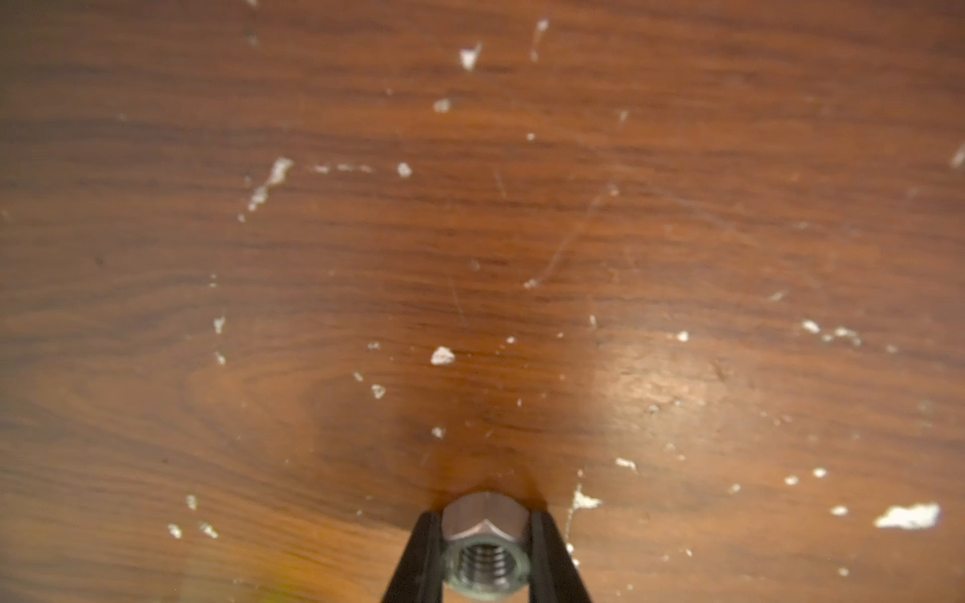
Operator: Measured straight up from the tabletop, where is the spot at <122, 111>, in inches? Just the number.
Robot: 0
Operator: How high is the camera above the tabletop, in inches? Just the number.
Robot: 3
